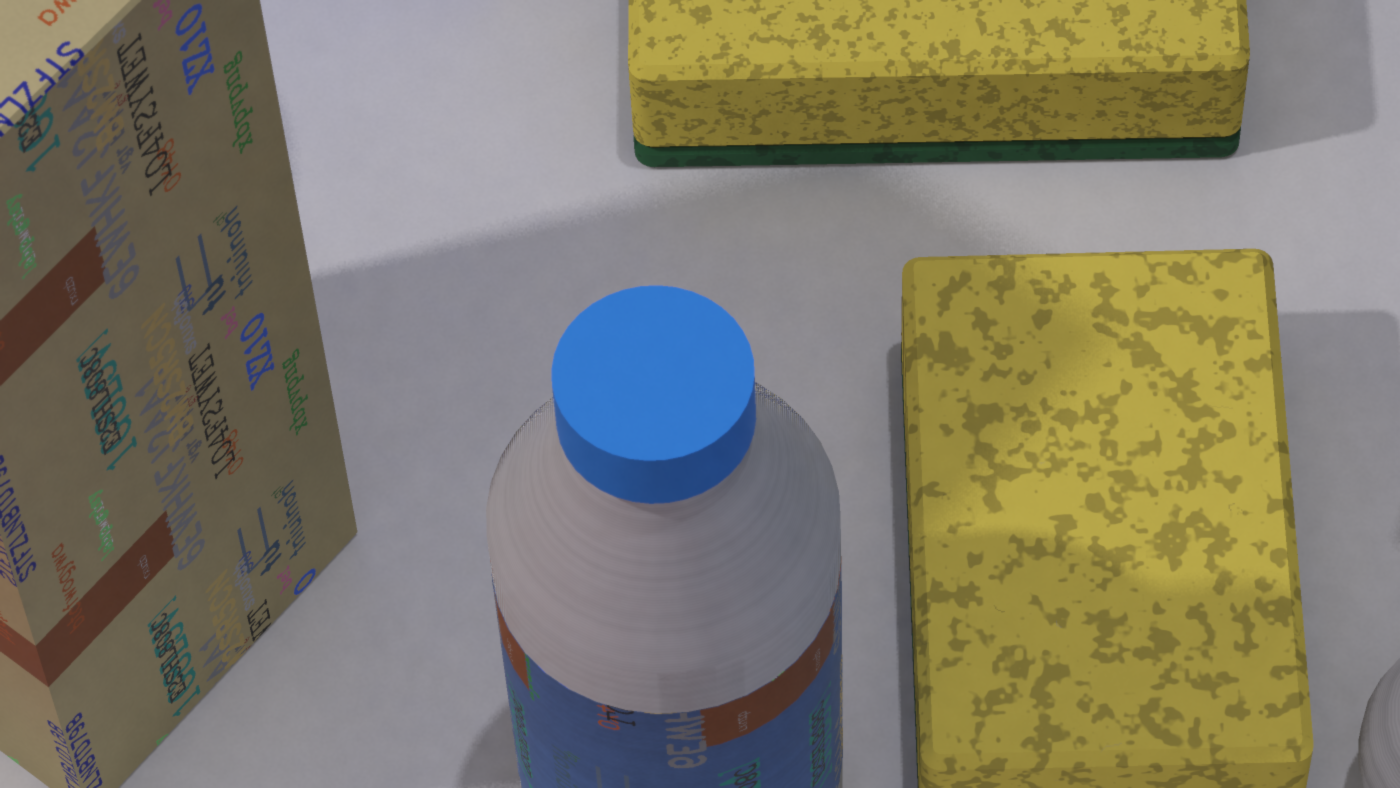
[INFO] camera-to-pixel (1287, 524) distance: 83.6cm.
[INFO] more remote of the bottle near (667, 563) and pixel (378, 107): Pixel (378, 107).
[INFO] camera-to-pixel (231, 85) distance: 74.0cm.
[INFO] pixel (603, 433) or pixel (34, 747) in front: Pixel (603, 433).
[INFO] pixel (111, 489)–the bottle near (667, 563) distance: 10.0cm.
